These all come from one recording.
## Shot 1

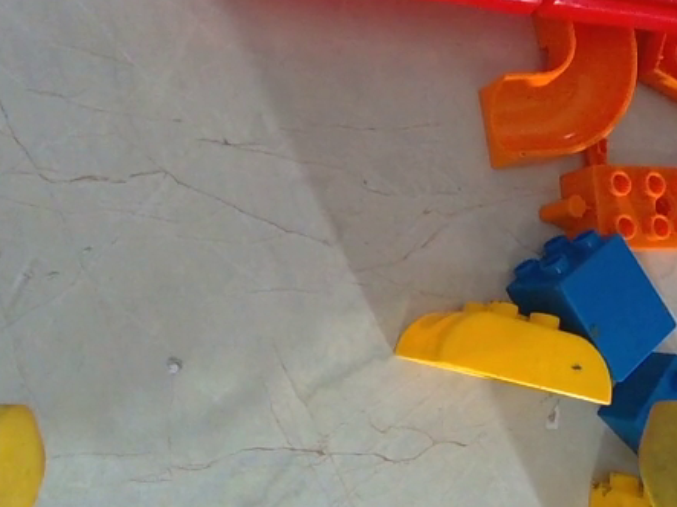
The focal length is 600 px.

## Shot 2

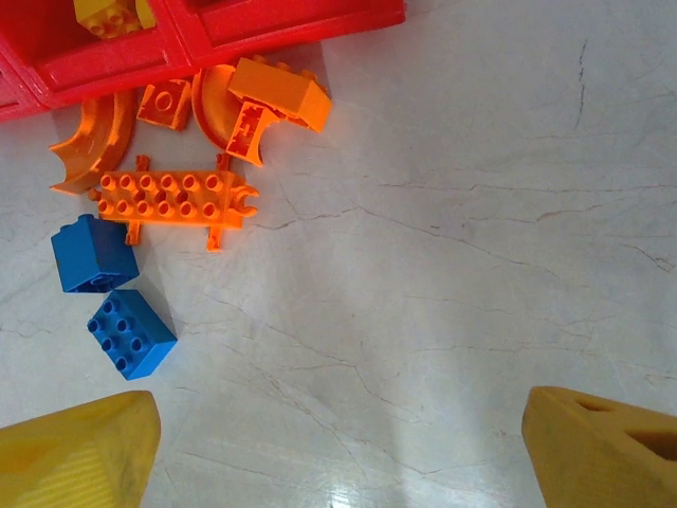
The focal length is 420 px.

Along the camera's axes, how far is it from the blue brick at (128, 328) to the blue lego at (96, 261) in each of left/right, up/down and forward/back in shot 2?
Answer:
2.0cm to the left, then 4.0cm up, then 0.1cm forward
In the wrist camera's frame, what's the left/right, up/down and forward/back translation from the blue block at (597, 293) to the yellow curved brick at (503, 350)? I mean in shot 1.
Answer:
3.5cm to the left, then 1.5cm down, then 1.4cm back
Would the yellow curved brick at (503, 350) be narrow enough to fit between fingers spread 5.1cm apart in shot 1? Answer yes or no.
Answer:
Yes
